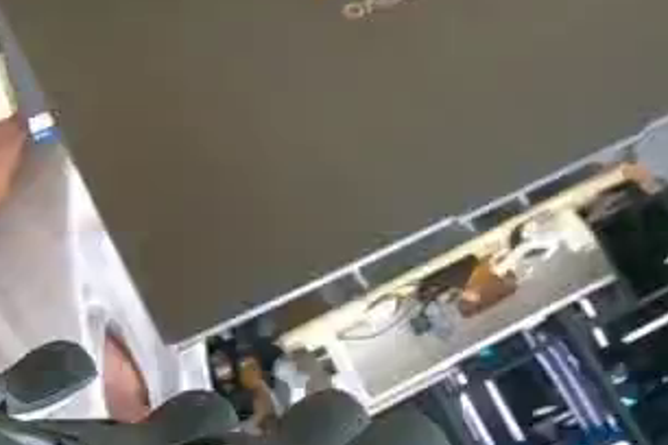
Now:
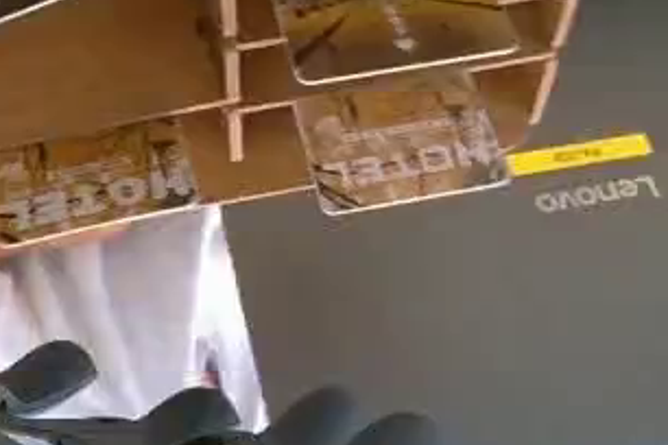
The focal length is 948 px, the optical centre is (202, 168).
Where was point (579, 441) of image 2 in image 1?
[431, 203]
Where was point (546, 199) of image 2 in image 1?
[353, 7]
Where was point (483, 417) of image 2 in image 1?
[335, 206]
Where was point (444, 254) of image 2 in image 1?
[266, 76]
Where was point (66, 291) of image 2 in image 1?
out of view
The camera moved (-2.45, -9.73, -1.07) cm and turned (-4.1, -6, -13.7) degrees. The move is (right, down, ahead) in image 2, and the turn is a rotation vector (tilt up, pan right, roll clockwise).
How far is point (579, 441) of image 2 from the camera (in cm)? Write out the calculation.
Same point in image 1: (431, 203)
Lens distortion: small
Corrected for the turn = (431, 203) rotated by (4.1, 6, 13.7) degrees = (530, 203)
Disparity in y = 203 - 441 = -238 px
Pixels from centre = 203 - 168 = 35 px
Depth = (focal length * move down - pixels from centre * move ahead) / disparity = (948 * (-9.73) - 35 * (-1.07)) / (-238) = (-9224.04 - (-37.45)) / (-238) = -9186.59 / (-238) = 38.6 cm
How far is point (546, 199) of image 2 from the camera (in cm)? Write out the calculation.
Same point in image 1: (353, 7)
Lens distortion: small
Corrected for the turn = (353, 7) rotated by (4.1, 6, 13.7) degrees = (503, -14)
Disparity in y = -14 - 199 = -213 px
Pixels from centre = -14 - 168 = -182 px
Depth = (focal length * move down - pixels from centre * move ahead) / disparity = (948 * (-9.73) - (-182) * (-1.07)) / (-213) = (-9224.04 - 194.74) / (-213) = -9418.78 / (-213) = 44.2 cm
